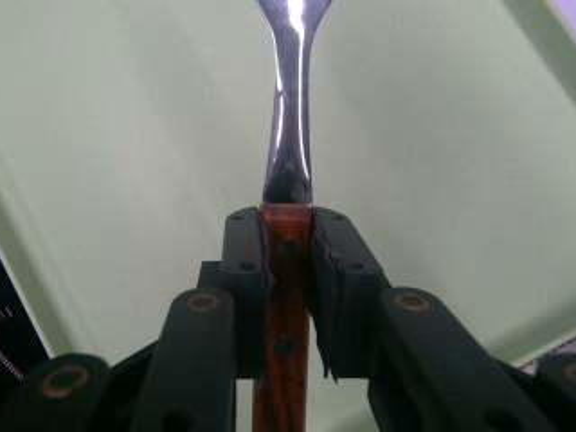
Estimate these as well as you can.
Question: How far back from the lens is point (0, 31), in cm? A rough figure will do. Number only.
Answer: 19

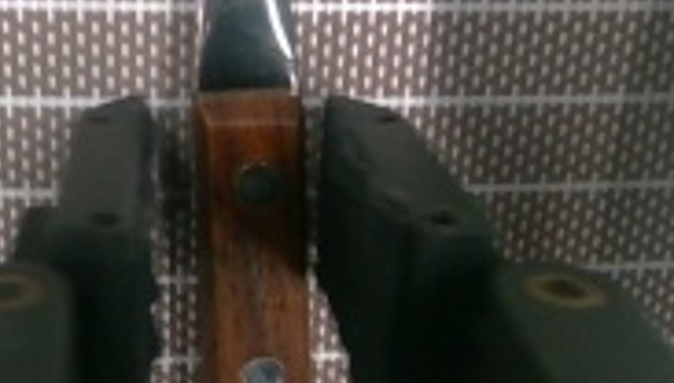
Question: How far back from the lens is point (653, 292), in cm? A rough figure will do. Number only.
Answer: 13

